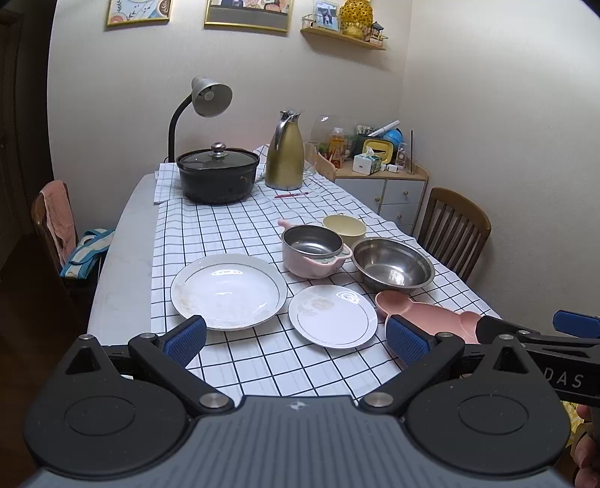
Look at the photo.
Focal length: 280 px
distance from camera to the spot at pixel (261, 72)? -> 1075 millimeters
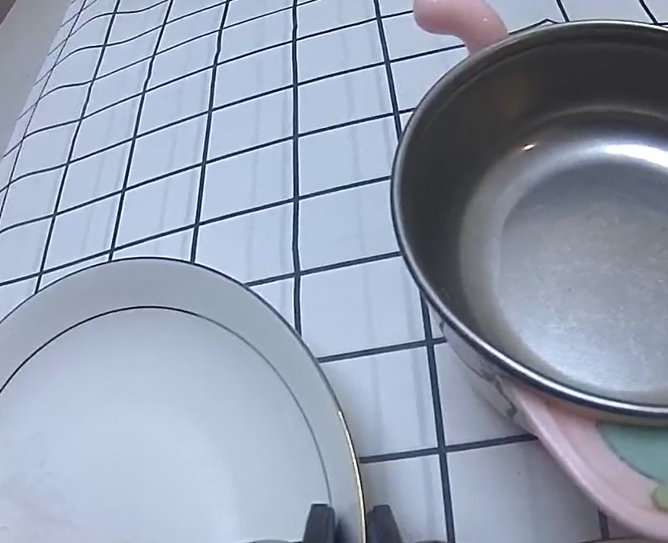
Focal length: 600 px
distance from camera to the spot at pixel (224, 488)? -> 168 millimeters
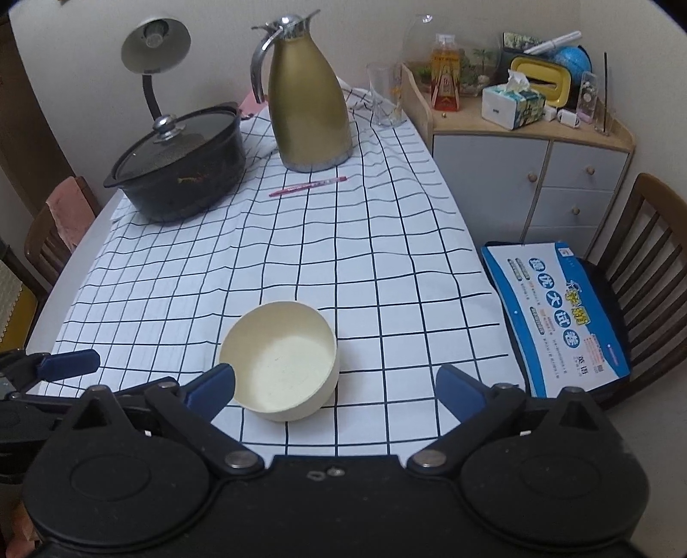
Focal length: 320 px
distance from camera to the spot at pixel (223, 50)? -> 653 millimeters
